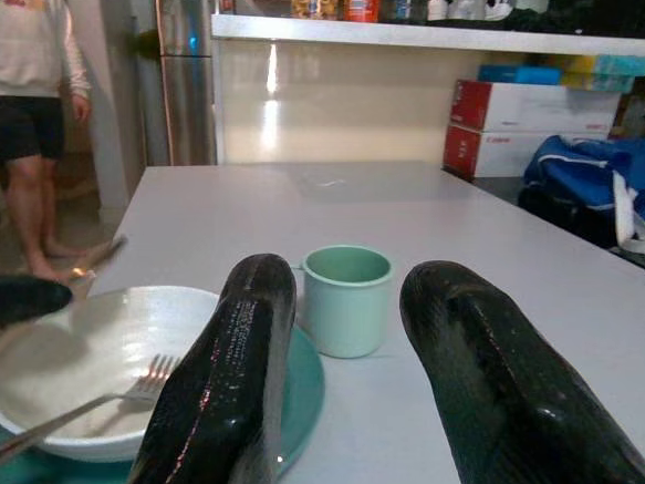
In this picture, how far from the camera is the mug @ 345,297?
35.0 cm
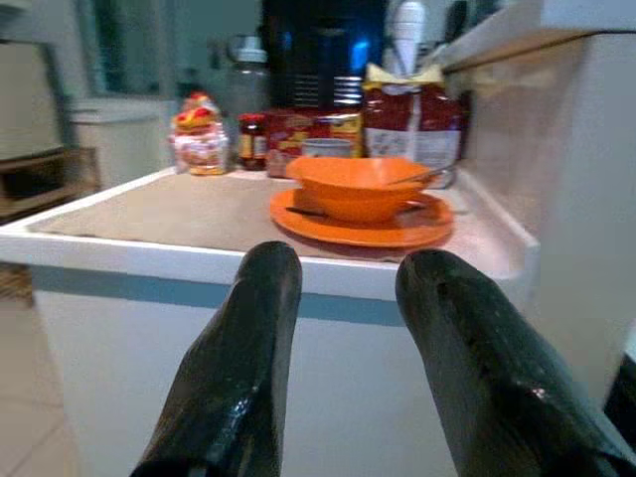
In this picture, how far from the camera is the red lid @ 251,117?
76.7 cm
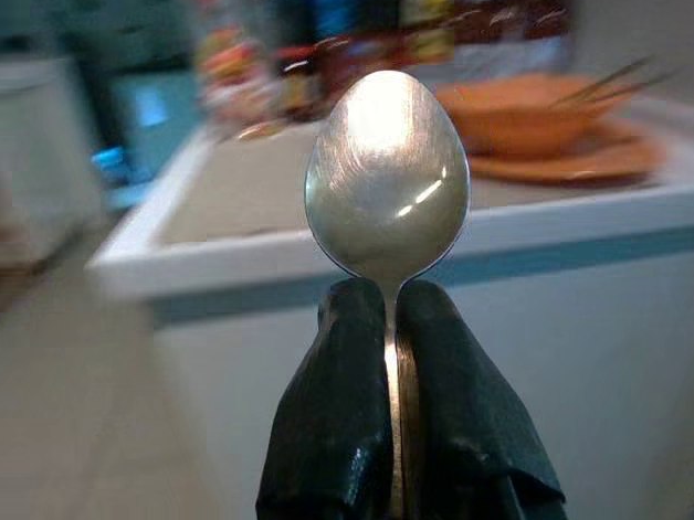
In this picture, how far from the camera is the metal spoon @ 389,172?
11.7 cm
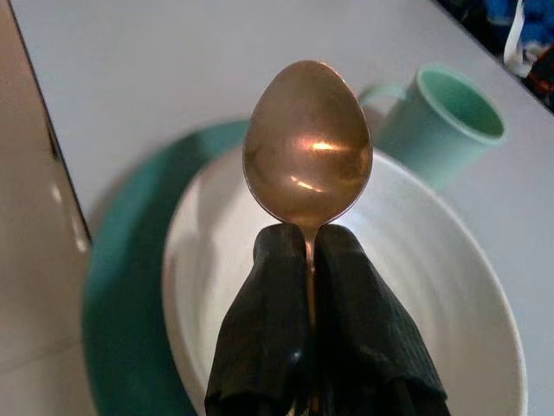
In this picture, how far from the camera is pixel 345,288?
6.9 cm
